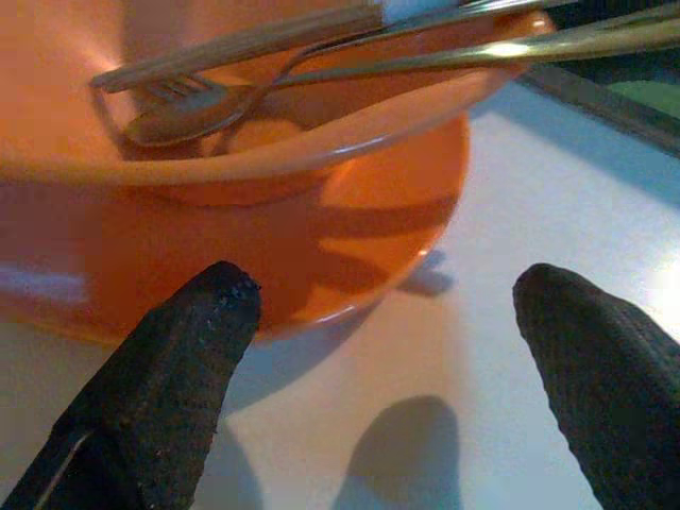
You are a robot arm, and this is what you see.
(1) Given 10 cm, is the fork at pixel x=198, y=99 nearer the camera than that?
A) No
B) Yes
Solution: A)
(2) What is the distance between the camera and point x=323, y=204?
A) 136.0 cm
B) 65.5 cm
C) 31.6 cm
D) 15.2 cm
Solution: D)
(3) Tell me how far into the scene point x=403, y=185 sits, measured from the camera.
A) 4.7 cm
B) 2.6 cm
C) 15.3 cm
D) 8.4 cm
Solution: C)
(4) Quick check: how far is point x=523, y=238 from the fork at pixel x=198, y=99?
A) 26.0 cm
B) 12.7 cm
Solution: B)
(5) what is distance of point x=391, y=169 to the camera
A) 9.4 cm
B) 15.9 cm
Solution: B)
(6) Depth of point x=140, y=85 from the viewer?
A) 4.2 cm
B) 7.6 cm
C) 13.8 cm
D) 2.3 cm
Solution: C)
